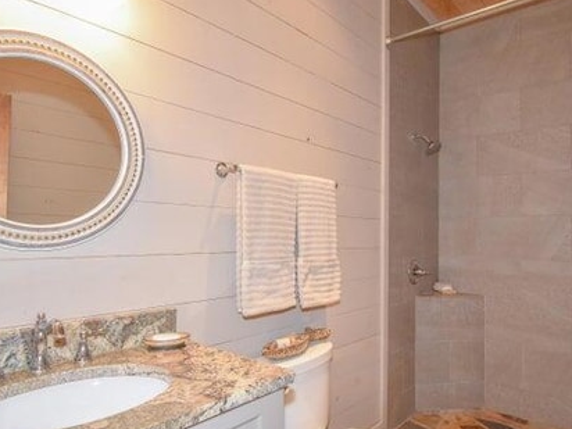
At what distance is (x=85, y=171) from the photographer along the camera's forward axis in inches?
47.3

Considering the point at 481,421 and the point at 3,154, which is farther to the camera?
the point at 481,421

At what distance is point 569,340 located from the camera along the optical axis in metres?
2.33

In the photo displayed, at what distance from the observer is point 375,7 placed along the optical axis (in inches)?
93.3

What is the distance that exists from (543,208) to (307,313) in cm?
178

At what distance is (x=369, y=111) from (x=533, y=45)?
132 centimetres

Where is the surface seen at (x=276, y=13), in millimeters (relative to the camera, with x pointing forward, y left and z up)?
(1770, 32, 843)

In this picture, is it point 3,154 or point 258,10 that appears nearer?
point 3,154

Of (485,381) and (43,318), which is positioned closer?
(43,318)

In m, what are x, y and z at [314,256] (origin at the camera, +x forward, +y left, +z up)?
(1.70, -0.13, -0.18)

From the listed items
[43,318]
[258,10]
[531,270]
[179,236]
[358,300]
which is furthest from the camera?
[531,270]

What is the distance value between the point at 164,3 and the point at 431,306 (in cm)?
226

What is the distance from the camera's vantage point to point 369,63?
7.60ft

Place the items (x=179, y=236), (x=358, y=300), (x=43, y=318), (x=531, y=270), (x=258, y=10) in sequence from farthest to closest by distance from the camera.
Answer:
(x=531, y=270)
(x=358, y=300)
(x=258, y=10)
(x=179, y=236)
(x=43, y=318)

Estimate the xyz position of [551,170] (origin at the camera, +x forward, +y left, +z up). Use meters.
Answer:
(2.50, -1.71, 0.28)

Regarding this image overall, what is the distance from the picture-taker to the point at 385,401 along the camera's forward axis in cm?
224

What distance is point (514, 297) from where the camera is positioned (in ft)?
8.39

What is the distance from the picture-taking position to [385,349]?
227 cm

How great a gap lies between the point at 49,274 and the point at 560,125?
284 centimetres

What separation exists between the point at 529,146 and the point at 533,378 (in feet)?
4.99

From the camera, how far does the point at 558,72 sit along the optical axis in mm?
2529

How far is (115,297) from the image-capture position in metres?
1.19

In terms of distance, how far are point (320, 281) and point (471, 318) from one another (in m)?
1.51
